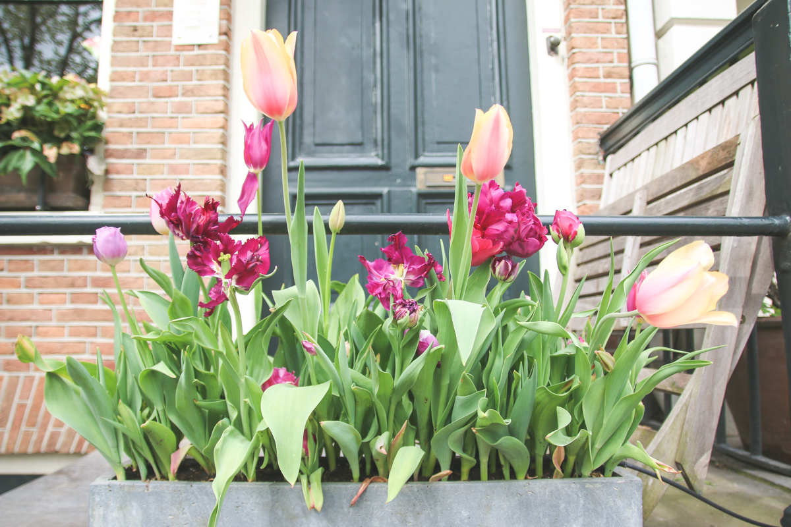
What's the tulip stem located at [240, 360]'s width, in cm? About 0.7cm.
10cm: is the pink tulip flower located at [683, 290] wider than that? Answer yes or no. No.
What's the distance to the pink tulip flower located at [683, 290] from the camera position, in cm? About 54.3cm.
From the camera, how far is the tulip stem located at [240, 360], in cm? About 60.1cm.
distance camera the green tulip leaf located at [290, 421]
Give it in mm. About 521mm.
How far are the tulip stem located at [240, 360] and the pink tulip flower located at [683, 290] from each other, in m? About 0.462m.
